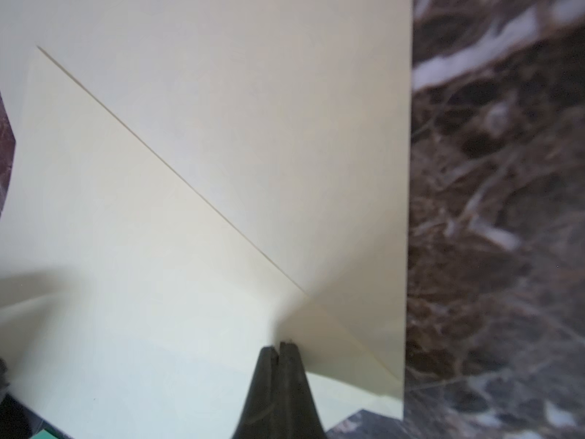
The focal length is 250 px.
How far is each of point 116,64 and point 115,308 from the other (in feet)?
0.349

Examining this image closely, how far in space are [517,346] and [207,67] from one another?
0.116 meters

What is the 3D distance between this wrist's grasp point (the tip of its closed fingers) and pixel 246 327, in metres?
0.018

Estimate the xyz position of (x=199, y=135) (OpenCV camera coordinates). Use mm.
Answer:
(-33, -27, 84)

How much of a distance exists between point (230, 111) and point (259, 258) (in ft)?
0.157

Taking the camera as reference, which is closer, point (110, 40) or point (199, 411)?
point (110, 40)

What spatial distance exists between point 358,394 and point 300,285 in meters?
0.043

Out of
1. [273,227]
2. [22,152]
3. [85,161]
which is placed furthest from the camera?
[22,152]

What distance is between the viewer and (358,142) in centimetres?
6.9

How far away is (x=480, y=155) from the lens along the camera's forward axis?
6.1cm

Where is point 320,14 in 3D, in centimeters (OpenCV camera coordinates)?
(0.7, -5.0, 6.4)

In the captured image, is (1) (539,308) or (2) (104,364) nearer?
(1) (539,308)

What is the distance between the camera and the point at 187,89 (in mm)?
81

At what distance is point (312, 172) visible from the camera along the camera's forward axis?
0.248 ft

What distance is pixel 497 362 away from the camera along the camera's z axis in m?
0.071

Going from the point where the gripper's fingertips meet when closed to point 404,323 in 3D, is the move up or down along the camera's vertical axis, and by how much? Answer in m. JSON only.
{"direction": "up", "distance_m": 0.020}

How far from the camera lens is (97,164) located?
0.341 ft

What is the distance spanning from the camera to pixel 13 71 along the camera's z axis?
0.365 ft

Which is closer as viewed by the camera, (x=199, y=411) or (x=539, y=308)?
(x=539, y=308)

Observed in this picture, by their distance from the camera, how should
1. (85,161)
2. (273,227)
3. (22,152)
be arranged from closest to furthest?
(273,227)
(85,161)
(22,152)

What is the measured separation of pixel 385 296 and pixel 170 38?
0.103 m

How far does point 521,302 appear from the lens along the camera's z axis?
0.066 m

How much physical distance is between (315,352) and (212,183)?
2.75 inches

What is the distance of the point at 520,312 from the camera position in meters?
0.066

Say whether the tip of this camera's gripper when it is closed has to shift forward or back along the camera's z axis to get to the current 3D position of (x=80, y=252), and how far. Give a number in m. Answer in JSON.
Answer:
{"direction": "forward", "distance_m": 0.028}

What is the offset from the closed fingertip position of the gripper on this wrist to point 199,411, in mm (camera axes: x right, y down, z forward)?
(-43, 42, 28)

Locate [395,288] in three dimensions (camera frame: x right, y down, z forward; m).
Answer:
(0.031, 0.019, 0.076)
